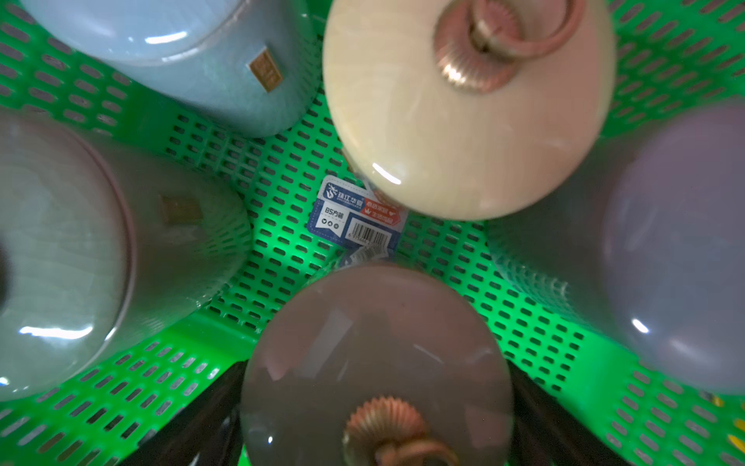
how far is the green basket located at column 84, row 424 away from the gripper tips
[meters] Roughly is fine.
0.11 m
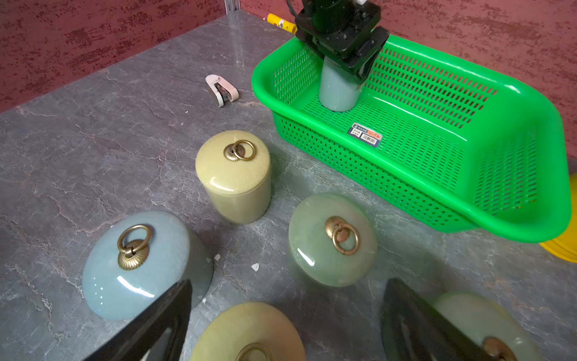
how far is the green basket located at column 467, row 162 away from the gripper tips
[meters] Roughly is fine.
0.40 m
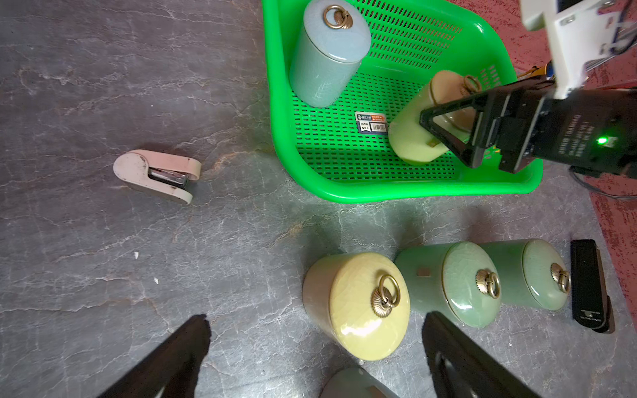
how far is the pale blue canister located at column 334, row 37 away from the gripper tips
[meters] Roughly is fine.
0.25 m
